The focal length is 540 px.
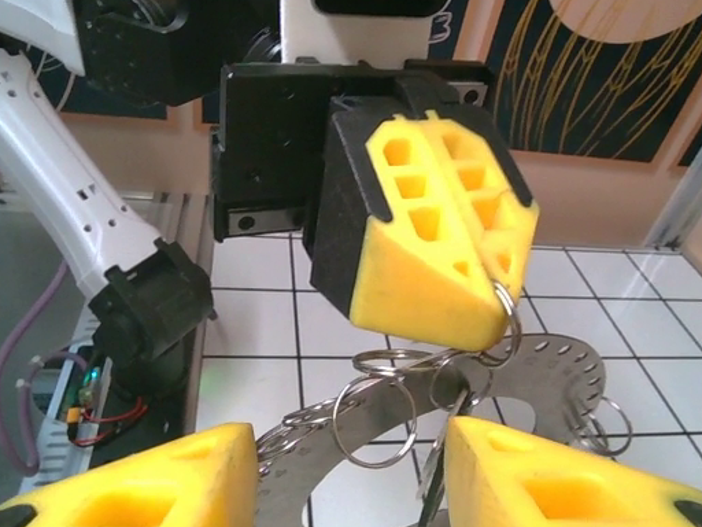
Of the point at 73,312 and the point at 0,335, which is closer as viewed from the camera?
the point at 0,335

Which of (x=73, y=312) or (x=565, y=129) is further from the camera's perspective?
(x=565, y=129)

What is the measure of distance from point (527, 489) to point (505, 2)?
2.229ft

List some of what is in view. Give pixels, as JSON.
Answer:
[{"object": "flat toothed keyring", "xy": [558, 373]}]

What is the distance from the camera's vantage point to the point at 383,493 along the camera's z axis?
0.470m

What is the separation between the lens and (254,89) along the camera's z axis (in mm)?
152

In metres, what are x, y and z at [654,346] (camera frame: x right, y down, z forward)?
(0.371, 0.101, 0.668)

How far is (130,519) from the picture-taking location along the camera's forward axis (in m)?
0.073

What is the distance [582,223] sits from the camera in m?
0.870

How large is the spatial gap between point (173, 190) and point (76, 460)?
1.318ft

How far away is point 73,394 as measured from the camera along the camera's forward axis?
19.36 inches

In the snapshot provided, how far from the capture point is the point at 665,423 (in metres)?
0.579

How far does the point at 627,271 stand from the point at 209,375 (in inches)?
23.54

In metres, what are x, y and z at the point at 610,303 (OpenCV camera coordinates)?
(0.341, 0.053, 0.718)

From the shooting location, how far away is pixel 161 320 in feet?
1.354

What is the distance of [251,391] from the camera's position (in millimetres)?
527

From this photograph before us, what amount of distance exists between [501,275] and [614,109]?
28.91 inches

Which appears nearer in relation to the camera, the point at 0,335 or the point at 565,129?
the point at 0,335
